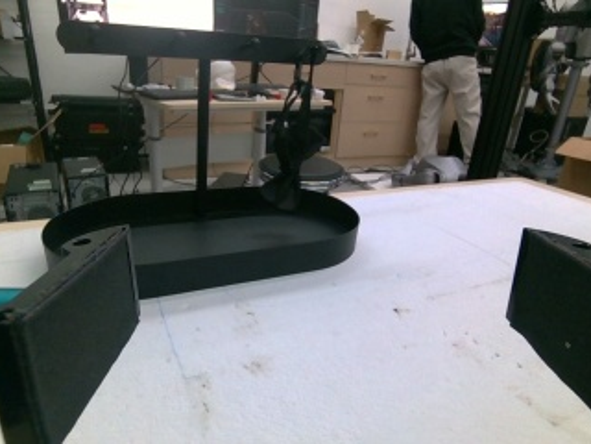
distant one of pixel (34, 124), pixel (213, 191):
pixel (34, 124)
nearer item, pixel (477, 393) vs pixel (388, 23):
pixel (477, 393)
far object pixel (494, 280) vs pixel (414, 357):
pixel (494, 280)
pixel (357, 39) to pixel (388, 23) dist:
26.2 centimetres
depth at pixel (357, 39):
322.0 centimetres
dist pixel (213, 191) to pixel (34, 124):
289.2 centimetres
